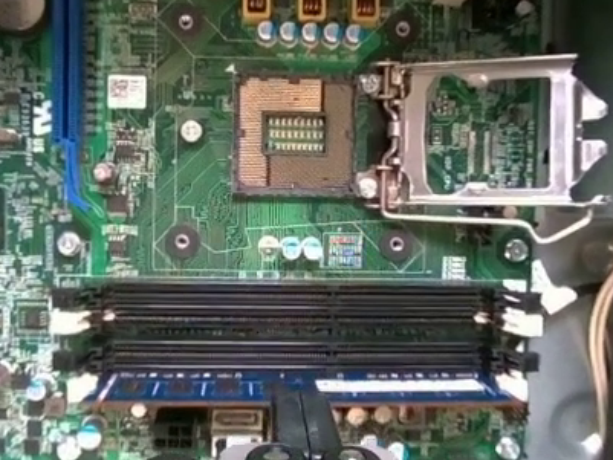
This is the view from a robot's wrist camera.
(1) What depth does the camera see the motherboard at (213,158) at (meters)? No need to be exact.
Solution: 0.21
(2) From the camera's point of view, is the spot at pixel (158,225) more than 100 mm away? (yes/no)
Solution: Yes
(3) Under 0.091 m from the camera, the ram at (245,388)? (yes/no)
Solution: No
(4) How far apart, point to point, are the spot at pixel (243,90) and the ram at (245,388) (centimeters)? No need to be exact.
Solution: 10
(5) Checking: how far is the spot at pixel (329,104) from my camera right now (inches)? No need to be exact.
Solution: 8
